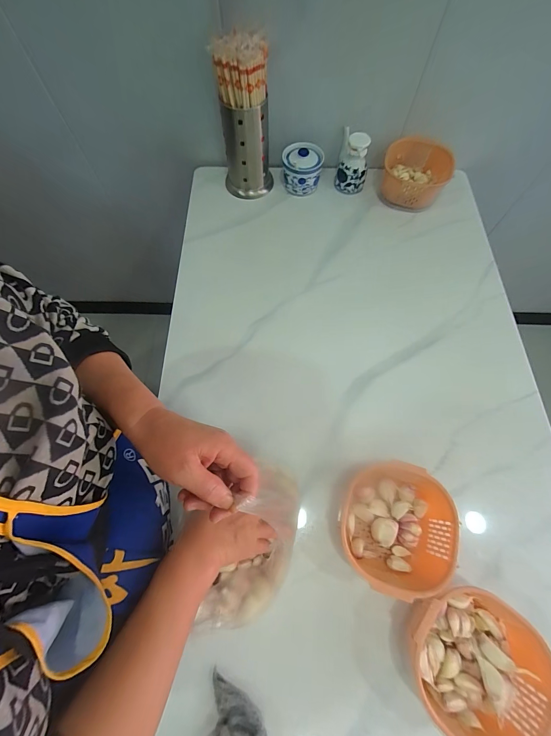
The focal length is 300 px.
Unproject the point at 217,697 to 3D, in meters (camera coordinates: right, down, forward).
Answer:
(-0.075, 0.424, 0.389)

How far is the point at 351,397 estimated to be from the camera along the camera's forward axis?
555mm

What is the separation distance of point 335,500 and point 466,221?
26.90 inches

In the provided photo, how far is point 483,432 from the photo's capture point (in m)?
0.539

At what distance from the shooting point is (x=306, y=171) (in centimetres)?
68.5

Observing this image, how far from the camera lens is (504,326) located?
0.596 metres

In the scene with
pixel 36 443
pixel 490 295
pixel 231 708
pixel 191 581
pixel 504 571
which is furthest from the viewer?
pixel 490 295

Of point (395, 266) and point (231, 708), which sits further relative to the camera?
point (395, 266)

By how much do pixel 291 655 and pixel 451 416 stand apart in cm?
44.8

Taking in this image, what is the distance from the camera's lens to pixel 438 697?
1.218 ft

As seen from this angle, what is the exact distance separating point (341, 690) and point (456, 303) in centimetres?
66.9

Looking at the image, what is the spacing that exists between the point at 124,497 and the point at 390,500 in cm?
37.5

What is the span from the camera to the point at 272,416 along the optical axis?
545 millimetres

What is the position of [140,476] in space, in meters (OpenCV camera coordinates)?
(-0.163, 0.130, 0.363)

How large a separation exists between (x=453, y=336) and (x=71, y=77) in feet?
3.298

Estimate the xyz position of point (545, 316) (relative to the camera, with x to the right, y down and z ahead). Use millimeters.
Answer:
(1230, -234, 1372)

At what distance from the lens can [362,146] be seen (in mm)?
667

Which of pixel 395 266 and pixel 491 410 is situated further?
pixel 395 266

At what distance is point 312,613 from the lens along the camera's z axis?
1.408ft

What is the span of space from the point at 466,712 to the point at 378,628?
0.120 meters

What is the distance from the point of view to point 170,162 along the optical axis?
765mm

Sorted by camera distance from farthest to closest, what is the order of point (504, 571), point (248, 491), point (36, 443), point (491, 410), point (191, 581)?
point (491, 410) > point (504, 571) > point (191, 581) > point (248, 491) > point (36, 443)

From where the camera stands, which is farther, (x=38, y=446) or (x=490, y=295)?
(x=490, y=295)
